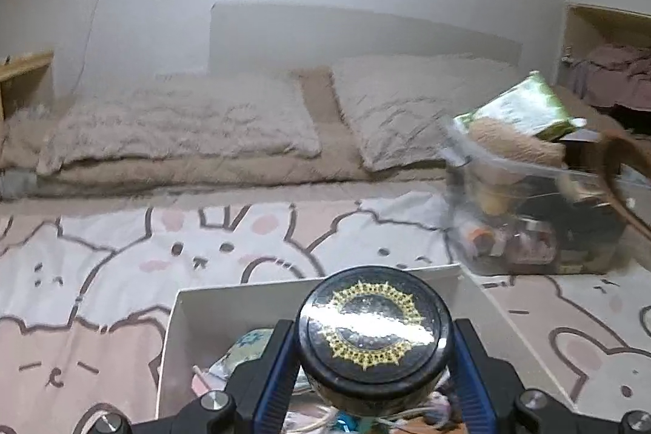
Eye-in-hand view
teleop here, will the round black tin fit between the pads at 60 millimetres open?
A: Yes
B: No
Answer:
A
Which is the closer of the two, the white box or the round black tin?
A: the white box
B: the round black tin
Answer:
B
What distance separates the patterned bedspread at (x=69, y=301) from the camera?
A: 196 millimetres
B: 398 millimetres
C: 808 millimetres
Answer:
B
